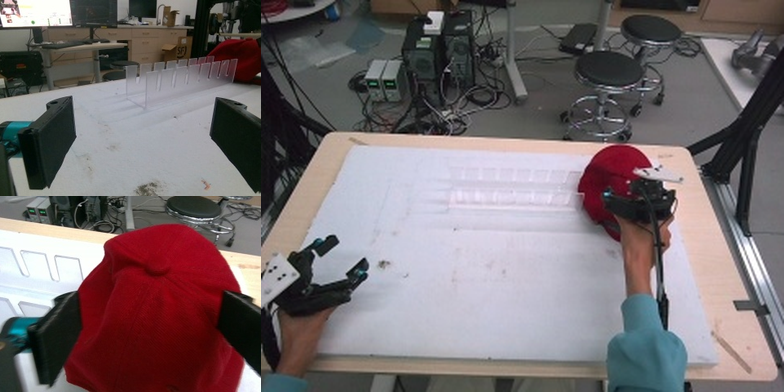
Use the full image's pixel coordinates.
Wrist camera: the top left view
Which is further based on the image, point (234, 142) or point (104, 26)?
point (104, 26)

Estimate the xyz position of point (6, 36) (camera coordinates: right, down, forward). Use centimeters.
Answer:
(-180.0, -89.6, 250.6)

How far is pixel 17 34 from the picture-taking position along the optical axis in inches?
100.79

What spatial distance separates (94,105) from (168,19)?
3.317 meters

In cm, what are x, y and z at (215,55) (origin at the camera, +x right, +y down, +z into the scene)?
(24.9, -12.4, 52.9)

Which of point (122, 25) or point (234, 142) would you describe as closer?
point (234, 142)

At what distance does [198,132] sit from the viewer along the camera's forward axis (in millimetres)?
251

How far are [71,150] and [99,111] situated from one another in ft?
0.366

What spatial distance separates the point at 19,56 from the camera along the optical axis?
2185mm

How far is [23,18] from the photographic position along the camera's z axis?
1413 millimetres

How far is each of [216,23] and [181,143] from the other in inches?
148.13

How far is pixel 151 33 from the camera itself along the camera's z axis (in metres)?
3.105

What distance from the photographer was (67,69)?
1.957 metres

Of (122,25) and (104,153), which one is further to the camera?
(122,25)

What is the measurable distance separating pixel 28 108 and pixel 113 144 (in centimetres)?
20.1

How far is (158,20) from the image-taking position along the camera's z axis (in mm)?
3405

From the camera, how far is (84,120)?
282 millimetres
